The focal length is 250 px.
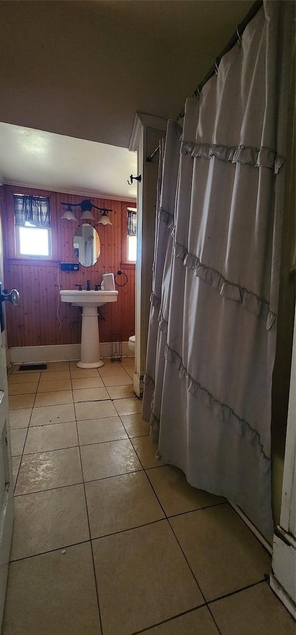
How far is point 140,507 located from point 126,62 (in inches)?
87.4

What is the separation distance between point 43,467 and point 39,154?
2520 mm

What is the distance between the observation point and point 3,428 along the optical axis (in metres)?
0.89

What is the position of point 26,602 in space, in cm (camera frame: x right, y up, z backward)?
(-37, -87, -76)

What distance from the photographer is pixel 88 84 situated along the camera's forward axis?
1.48 metres

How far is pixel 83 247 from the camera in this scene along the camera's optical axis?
314 cm

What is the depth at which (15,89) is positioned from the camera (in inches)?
60.6

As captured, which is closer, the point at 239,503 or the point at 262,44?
the point at 262,44

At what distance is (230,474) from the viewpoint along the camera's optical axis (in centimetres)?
102

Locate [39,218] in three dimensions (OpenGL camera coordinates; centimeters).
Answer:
(-130, 117, -294)

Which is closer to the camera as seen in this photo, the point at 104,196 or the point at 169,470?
the point at 169,470

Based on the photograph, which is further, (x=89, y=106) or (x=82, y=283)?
(x=82, y=283)

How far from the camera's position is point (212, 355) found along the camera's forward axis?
101 centimetres

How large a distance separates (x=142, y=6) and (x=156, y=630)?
224cm

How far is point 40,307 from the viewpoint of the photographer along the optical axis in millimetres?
3061

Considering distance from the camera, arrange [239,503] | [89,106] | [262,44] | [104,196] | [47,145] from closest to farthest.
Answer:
[262,44], [239,503], [89,106], [47,145], [104,196]

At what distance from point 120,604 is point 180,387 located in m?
0.75

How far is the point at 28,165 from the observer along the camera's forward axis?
2.44 m

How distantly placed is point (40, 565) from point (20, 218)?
3069 mm

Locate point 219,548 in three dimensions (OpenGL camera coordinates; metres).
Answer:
(0.27, -0.86, -0.92)

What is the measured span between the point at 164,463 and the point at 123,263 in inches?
100

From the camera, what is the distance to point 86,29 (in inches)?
45.8

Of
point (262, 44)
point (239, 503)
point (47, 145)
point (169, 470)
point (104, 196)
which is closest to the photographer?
point (262, 44)
